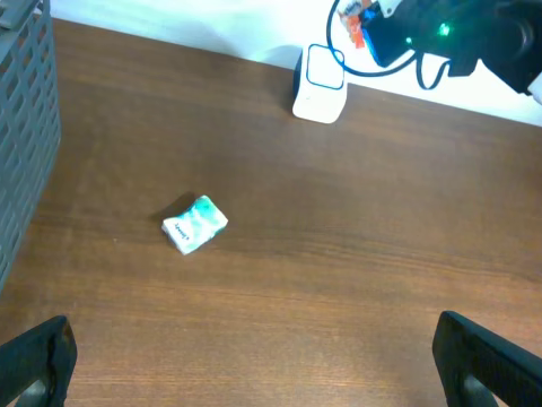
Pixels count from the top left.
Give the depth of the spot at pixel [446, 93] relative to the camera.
The estimated depth of the spot at pixel [446, 93] from the camera is 83cm.
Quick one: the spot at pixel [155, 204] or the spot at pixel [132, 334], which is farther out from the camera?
Of the two, the spot at pixel [132, 334] and the spot at pixel [155, 204], the farther is the spot at pixel [155, 204].
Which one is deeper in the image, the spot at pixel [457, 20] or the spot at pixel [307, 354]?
Comparing how far the spot at pixel [307, 354] and the spot at pixel [457, 20] are from the camera, the farther is the spot at pixel [307, 354].
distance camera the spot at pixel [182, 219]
The spot at pixel [182, 219] sits 48cm from the camera.
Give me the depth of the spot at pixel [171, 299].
Looking through the camera, the spot at pixel [171, 299] is about 46cm away.
